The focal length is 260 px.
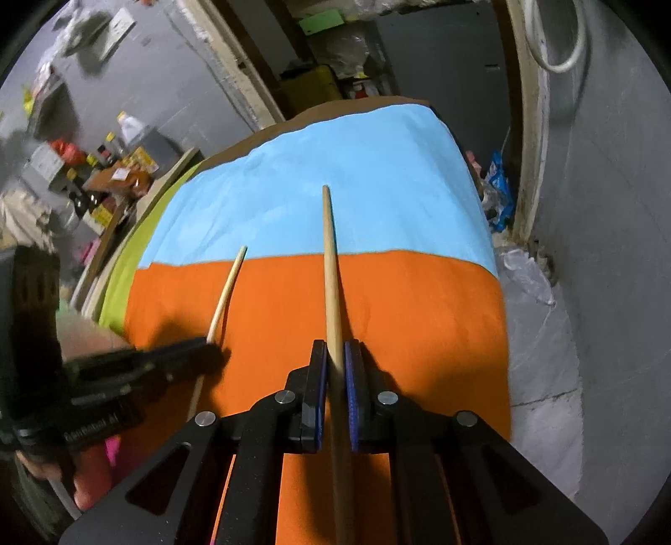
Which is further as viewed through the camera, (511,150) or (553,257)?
(553,257)

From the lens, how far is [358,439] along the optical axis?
0.07m

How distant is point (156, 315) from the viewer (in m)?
0.20

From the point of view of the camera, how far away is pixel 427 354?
0.341ft

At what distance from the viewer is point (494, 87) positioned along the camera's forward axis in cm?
62.3

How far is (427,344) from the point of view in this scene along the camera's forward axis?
106 millimetres

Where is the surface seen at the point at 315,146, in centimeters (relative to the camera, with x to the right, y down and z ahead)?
(-1.6, -12.9, 22.5)

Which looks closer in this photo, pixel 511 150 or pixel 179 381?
pixel 179 381

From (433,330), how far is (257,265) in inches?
4.77

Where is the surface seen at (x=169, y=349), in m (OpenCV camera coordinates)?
(-0.107, 0.045, 0.140)

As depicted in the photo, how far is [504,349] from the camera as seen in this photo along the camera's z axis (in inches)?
4.04

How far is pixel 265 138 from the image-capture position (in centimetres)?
29.8

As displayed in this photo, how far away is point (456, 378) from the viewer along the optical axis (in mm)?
95

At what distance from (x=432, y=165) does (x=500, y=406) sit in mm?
153

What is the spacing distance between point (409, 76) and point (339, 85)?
861mm

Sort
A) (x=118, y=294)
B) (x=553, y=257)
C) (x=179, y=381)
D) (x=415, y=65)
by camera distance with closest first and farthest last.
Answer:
(x=179, y=381), (x=118, y=294), (x=415, y=65), (x=553, y=257)

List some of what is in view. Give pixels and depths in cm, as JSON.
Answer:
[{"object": "blue bag", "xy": [498, 188], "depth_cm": 78.8}]

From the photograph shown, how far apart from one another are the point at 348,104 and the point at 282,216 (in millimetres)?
196
